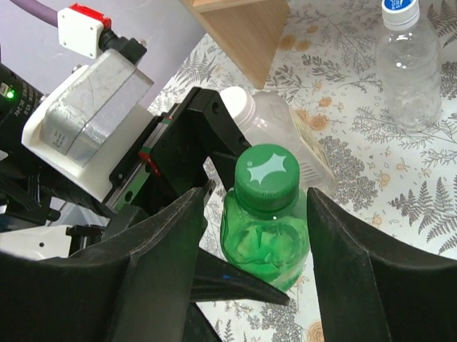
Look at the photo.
> In image coordinates where y increases downward, which object has the smaller y value: the green bottle at pixel (x=265, y=235) or the green cap at pixel (x=267, y=183)?
the green cap
> Which would use up less space in a suitcase: the green cap at pixel (x=267, y=183) or the slim bottle at pixel (x=407, y=45)?
the green cap
> If the slim bottle at pixel (x=407, y=45) and the white cap at pixel (x=400, y=3) were each laid flat in a case, which would need the longer case, the white cap at pixel (x=400, y=3) or the slim bottle at pixel (x=407, y=45)?
the slim bottle
> If this photo were printed on thin paper and viewed from the front, which side would the white cap at pixel (x=400, y=3) be on, left or right?
right
> Which is nearer to bumping into the top border of the picture: the green cap at pixel (x=267, y=183) or the white cap at pixel (x=400, y=3)?
the white cap
> When swapping the white cap at pixel (x=400, y=3) and the green cap at pixel (x=267, y=183), which object travels toward the left of the frame: the green cap at pixel (x=267, y=183) or the white cap at pixel (x=400, y=3)?
the white cap
